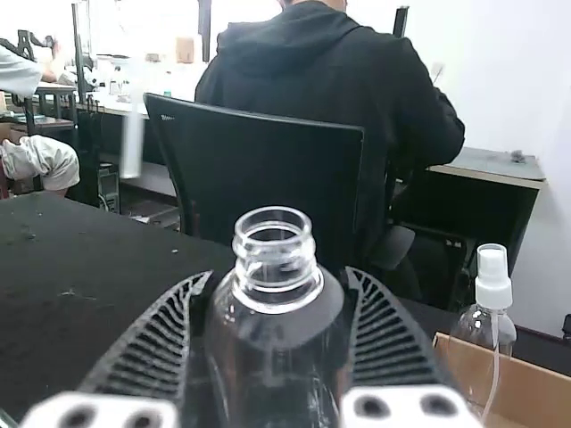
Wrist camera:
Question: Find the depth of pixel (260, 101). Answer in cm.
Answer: Looks like 79 centimeters.

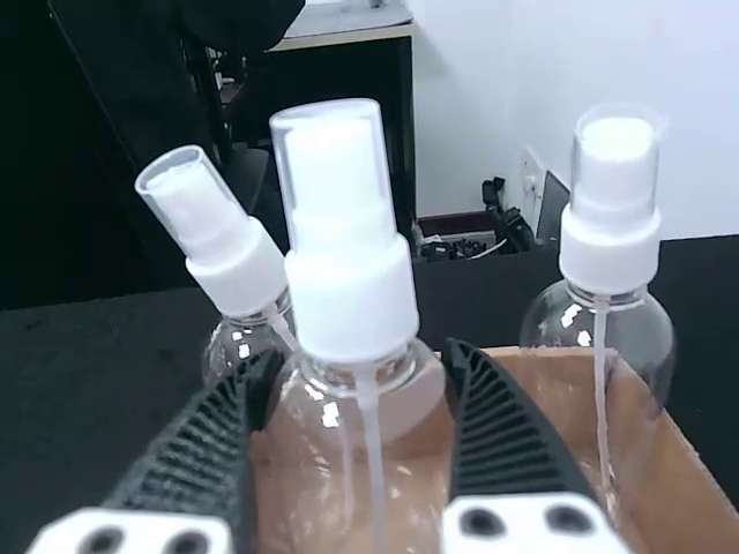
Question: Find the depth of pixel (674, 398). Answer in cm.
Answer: Looks like 23 centimeters.

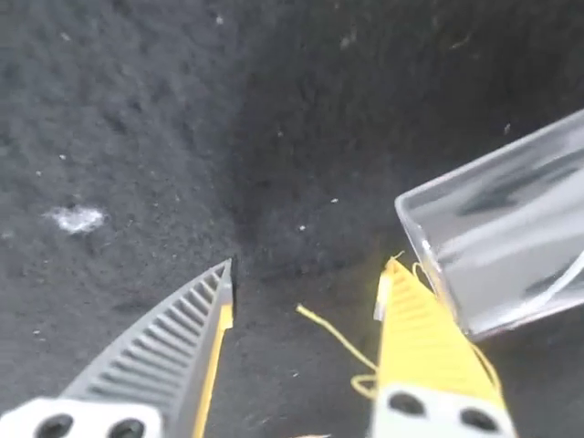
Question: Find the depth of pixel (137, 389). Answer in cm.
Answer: Looks like 8 centimeters.

